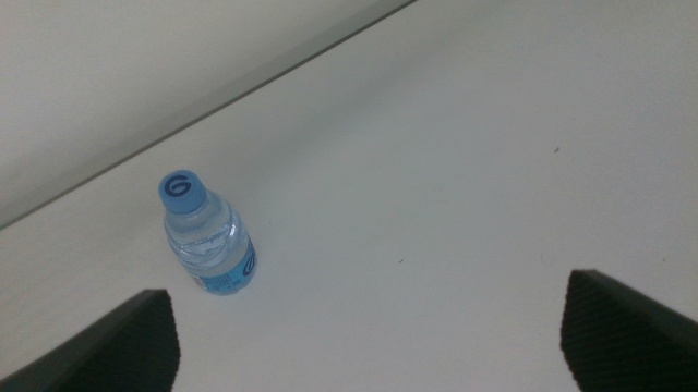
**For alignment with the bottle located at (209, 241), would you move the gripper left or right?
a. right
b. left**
b

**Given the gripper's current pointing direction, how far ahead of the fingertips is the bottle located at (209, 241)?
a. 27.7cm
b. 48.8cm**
a

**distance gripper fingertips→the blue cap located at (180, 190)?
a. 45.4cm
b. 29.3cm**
b

